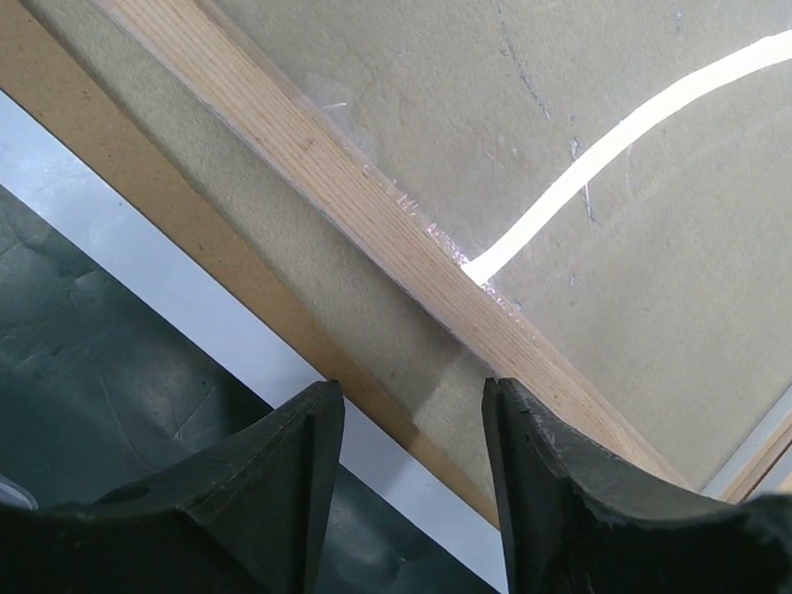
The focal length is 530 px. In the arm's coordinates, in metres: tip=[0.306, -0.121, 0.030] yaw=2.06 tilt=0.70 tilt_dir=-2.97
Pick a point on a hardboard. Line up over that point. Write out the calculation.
Hardboard: pixel (762, 204)
Spot straight below the gripper: (403, 371)
Error right in the image ≈ 0.136 m
Error up in the image ≈ 0.052 m
Image right, in the arm's axes = (cos(yaw), sin(yaw)) = (cos(2.06), sin(2.06)) = (-0.470, 0.883)
Image up, in the arm's axes = (-sin(yaw), cos(yaw)) = (-0.883, -0.470)
Move = error right * image right + error up * image up = 0.136 * (-0.470, 0.883) + 0.052 * (-0.883, -0.470) = (-0.110, 0.096) m
Target = tip + move = (0.306, -0.121) + (-0.110, 0.096) = (0.196, -0.025) m
Distance to move = sqrt((-0.110)^2 + 0.096^2) = 0.146 m
Lined up before the move (within 0.02 m)? 0.146 >= 0.02, so no
